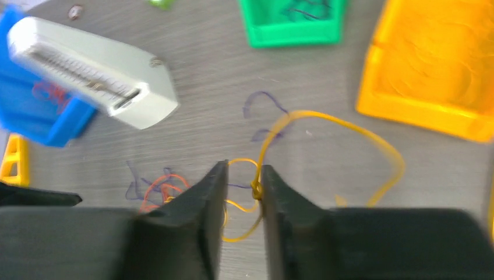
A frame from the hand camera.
(1) Scanning the gripper left-to-right across the camera view, does it line up with the white metronome before or after crossing where it is now?
Solution: Before
(2) Is the white metronome's pixel x-coordinate greater than half the image width?
Solution: No
